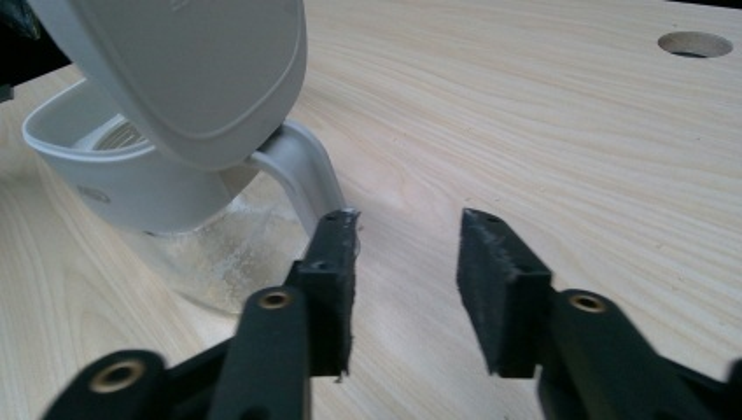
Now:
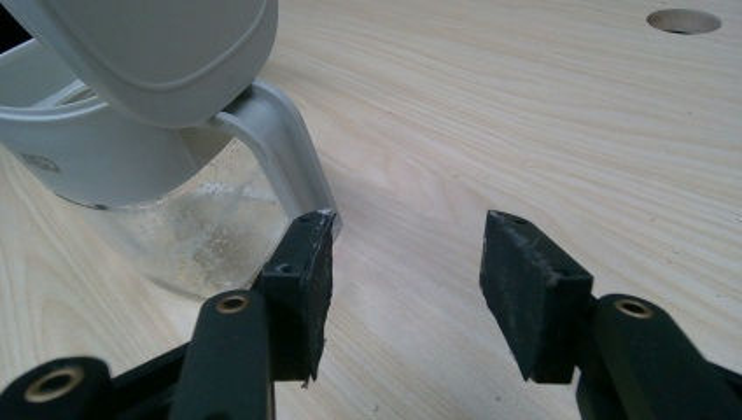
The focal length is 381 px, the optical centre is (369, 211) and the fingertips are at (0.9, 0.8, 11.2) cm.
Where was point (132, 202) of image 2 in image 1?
[171, 229]
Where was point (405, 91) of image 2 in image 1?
[420, 113]
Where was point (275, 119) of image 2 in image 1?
[302, 155]
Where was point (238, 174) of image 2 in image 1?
[265, 200]
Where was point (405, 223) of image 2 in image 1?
[418, 244]
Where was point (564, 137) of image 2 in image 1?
[573, 161]
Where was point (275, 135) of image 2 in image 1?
[302, 169]
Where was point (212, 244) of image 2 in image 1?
[240, 265]
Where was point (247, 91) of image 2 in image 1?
[278, 130]
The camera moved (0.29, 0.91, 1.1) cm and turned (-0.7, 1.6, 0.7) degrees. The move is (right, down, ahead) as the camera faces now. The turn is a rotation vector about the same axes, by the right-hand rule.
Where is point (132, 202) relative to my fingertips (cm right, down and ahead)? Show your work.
Same point in image 1: (171, 229)
Lens distortion: small
Corrected for the turn = (171, 229) rotated by (0.7, -1.6, -0.7) degrees = (158, 227)
Disparity in x = 158 - 132 = 26 px
Pixels from centre = 158 - 369 = -211 px
Depth = (focal length * move right - pixels from centre * move ahead) / disparity = (381 * 0.29 - (-211) * 1.1) / 26 = (110.49 - (-232.1)) / 26 = 342.59 / 26 = 13.2 cm
Right of the camera = (x - centre x) * depth / focal length = (132 - 369) * 13.2 / 381 = -8.2 cm
Down from the camera = (y - centre y) * depth / focal length = (202 - 211) * 13.2 / 381 = -0.3 cm
Offset = (right, down, depth) - fingertips = (-8.2, -0.3, 13.2) - (0.9, 0.8, 11.2) = (-9.1, -1.1, 2.0) cm
Between the fingers? no
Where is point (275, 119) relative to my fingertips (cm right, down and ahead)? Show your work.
Same point in image 1: (302, 155)
Lens distortion: small
Corrected for the turn = (302, 155) rotated by (0.7, -1.6, -0.7) degrees = (290, 151)
Disparity in y = 151 - 119 = 32 px
Pixels from centre = 151 - 211 = -60 px
Depth = (focal length * move down - pixels from centre * move ahead) / disparity = (381 * 0.91 - (-60) * 1.1) / 32 = (346.71 - (-66)) / 32 = 412.71 / 32 = 12.9 cm
Right of the camera = (x - centre x) * depth / focal length = (275 - 369) * 12.9 / 381 = -3.2 cm
Down from the camera = (y - centre y) * depth / focal length = (119 - 211) * 12.9 / 381 = -3.1 cm
Offset = (right, down, depth) - fingertips = (-3.2, -3.1, 12.9) - (0.9, 0.8, 11.2) = (-4.1, -3.9, 1.7) cm
Between the fingers? no
